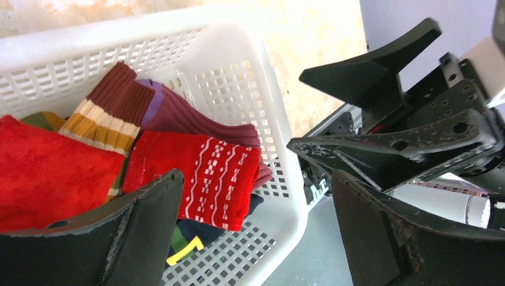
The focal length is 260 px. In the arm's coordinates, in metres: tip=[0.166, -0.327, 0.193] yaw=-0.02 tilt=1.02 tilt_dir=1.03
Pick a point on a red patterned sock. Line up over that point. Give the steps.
Red patterned sock: at (218, 164)
Spot straight below the gripper: (180, 160)
Error right in the picture ≈ 0.025 m
Error up in the picture ≈ -0.002 m
Picture right, in the arm's axes = (cos(yaw), sin(yaw)) = (cos(-0.02), sin(-0.02)) = (1.000, -0.020)
Picture up, in the arm's axes = (-sin(yaw), cos(yaw)) = (0.020, 1.000)
Move = error right × picture right + error up × picture up = 0.025 × (1.000, -0.020) + (-0.002) × (0.020, 1.000) = (0.025, -0.003) m
Goal = tip + move = (0.166, -0.327) + (0.025, -0.003) = (0.191, -0.330) m
Length of the move = √(0.025² + (-0.003)²) = 0.025 m
Already lined up (within 0.02 m)? 0.025 ≥ 0.02, so no
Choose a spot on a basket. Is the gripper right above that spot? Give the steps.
Basket: at (193, 47)
Spot straight below the gripper: (180, 160)
Error right in the picture ≈ 0.018 m
Error up in the picture ≈ 0.107 m
Picture right, in the arm's axes = (cos(yaw), sin(yaw)) = (cos(-0.02), sin(-0.02)) = (1.000, -0.020)
Picture up, in the arm's axes = (-sin(yaw), cos(yaw)) = (0.020, 1.000)
Move = error right × picture right + error up × picture up = 0.018 × (1.000, -0.020) + 0.107 × (0.020, 1.000) = (0.020, 0.107) m
Goal = tip + move = (0.166, -0.327) + (0.020, 0.107) = (0.186, -0.220) m
Length of the move = √(0.020² + 0.107²) = 0.109 m
Lined up (within 0.02 m)? 0.109 ≥ 0.02, so no
